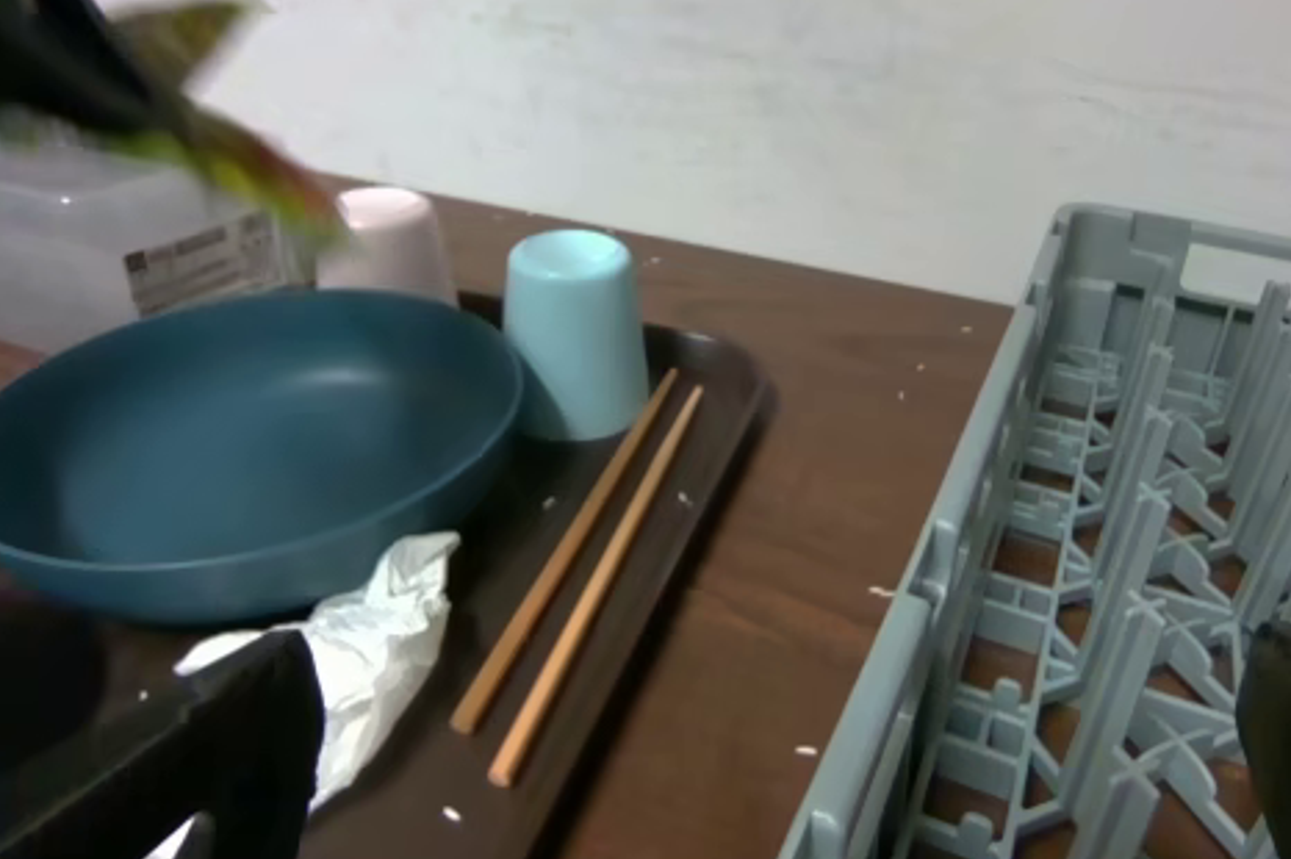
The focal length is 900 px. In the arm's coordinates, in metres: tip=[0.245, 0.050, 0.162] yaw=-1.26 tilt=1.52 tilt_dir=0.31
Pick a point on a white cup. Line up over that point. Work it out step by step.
White cup: pixel (394, 253)
Going straight down, the gripper lands: below the picture
Error right in the picture ≈ -0.194 m
Error up in the picture ≈ 0.351 m
Picture right, in the arm's axes = (cos(yaw), sin(yaw)) = (cos(-1.26), sin(-1.26)) = (0.306, -0.952)
Picture up, in the arm's axes = (-sin(yaw), cos(yaw)) = (0.952, 0.306)
Move = error right × picture right + error up × picture up = -0.194 × (0.306, -0.952) + 0.351 × (0.952, 0.306) = (0.275, 0.292) m
Goal = tip + move = (0.245, 0.050) + (0.275, 0.292) = (0.520, 0.342) m
Length of the move = √(0.275² + 0.292²) = 0.401 m
Lined up already (within 0.02 m)? 0.401 ≥ 0.02, so no
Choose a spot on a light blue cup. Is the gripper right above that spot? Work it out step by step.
Light blue cup: pixel (574, 325)
Going straight down, the gripper lands: below the picture
Error right in the picture ≈ -0.094 m
Error up in the picture ≈ 0.302 m
Picture right, in the arm's axes = (cos(yaw), sin(yaw)) = (cos(-1.26), sin(-1.26)) = (0.306, -0.952)
Picture up, in the arm's axes = (-sin(yaw), cos(yaw)) = (0.952, 0.306)
Move = error right × picture right + error up × picture up = -0.094 × (0.306, -0.952) + 0.302 × (0.952, 0.306) = (0.259, 0.182) m
Goal = tip + move = (0.245, 0.050) + (0.259, 0.182) = (0.504, 0.232) m
Length of the move = √(0.259² + 0.182²) = 0.317 m
Lined up (within 0.02 m)? 0.317 ≥ 0.02, so no
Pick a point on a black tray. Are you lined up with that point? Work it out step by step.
Black tray: pixel (67, 666)
Going straight down, the gripper lands: below the picture
Error right in the picture ≈ -0.233 m
Error up in the picture ≈ 0.146 m
Picture right, in the arm's axes = (cos(yaw), sin(yaw)) = (cos(-1.26), sin(-1.26)) = (0.306, -0.952)
Picture up, in the arm's axes = (-sin(yaw), cos(yaw)) = (0.952, 0.306)
Move = error right × picture right + error up × picture up = -0.233 × (0.306, -0.952) + 0.146 × (0.952, 0.306) = (0.068, 0.266) m
Goal = tip + move = (0.245, 0.050) + (0.068, 0.266) = (0.313, 0.316) m
Length of the move = √(0.068² + 0.266²) = 0.275 m
Lined up (within 0.02 m)? 0.275 ≥ 0.02, so no
